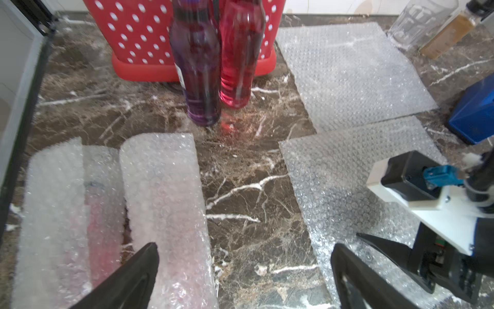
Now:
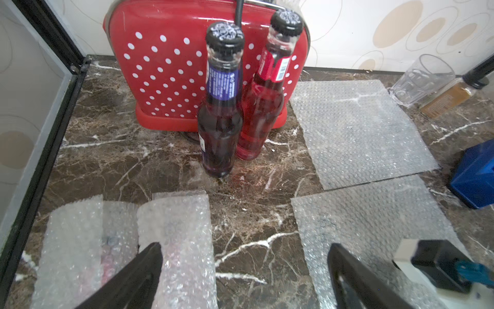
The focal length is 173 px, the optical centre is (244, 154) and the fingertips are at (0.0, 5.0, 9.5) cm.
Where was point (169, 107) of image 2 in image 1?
[145, 50]
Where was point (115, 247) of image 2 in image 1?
[100, 188]
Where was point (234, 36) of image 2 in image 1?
out of view
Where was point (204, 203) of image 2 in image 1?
[189, 141]
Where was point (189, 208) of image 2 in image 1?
[173, 145]
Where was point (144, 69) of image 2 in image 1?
out of view
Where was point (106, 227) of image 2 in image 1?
[88, 168]
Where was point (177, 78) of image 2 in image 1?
[147, 5]
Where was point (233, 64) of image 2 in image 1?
out of view
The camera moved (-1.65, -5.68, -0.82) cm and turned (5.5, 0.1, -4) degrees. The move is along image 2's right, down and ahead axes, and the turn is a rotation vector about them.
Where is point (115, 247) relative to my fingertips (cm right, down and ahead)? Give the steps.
Same point in image 1: (100, 188)
Lens distortion: small, but non-square pixels can throw off triangulation
Depth: about 19.8 cm
Right of the camera: about -14.8 cm
Down from the camera: about 10.0 cm
From the fingertips = (right, down, depth) - fingertips = (-14.8, 10.0, 19.8) - (0.0, 5.0, 9.5) = (-14.8, 5.0, 10.3) cm
Between the fingers? no
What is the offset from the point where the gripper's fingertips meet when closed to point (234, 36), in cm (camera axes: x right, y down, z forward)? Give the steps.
Same point in image 1: out of view, so can't triangulate
Depth: about 11.9 cm
Right of the camera: about -0.7 cm
Down from the camera: about -7.6 cm
From the fingertips = (right, down, depth) - fingertips = (-0.7, -7.6, 11.9) - (0.0, 5.0, 9.5) = (-0.7, -12.6, 2.4) cm
Between the fingers? no
